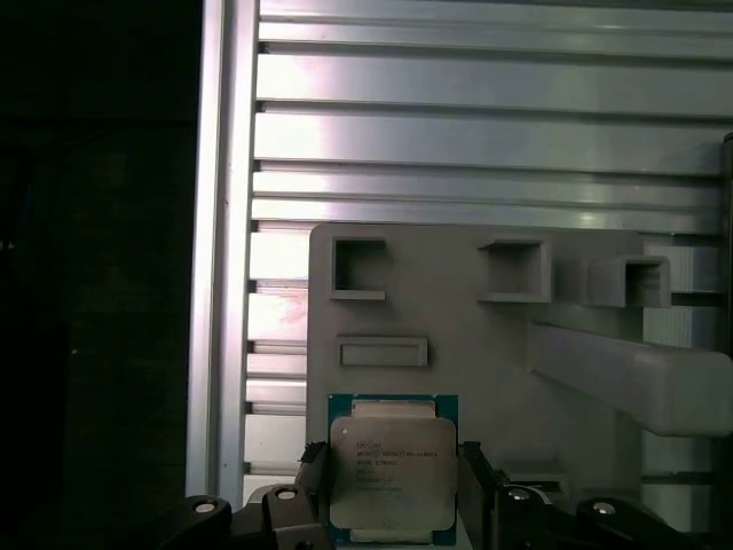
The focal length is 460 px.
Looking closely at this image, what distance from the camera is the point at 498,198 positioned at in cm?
30.0

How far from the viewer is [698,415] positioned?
0.500ft

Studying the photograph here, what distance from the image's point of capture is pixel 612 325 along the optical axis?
293 millimetres

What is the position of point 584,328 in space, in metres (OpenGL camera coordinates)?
(0.143, -0.031, -0.293)

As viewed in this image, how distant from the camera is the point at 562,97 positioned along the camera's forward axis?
30.0cm

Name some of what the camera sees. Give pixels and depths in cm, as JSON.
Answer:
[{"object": "cpu", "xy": [394, 456], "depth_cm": 15.2}, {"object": "grey tray", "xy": [481, 368], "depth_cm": 29.1}]

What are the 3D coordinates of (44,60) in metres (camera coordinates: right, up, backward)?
(-0.803, 0.553, -1.123)

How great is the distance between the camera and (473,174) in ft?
0.985

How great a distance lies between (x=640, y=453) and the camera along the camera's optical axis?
0.962 ft

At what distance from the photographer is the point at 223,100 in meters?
0.299

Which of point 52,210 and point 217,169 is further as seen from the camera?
point 52,210

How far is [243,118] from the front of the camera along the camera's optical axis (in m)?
0.298

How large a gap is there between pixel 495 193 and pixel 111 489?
1226 mm

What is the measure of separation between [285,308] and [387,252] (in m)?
0.076

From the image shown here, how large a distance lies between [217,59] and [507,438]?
0.312 metres

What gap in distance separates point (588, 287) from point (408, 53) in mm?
192

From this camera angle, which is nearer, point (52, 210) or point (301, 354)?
point (301, 354)
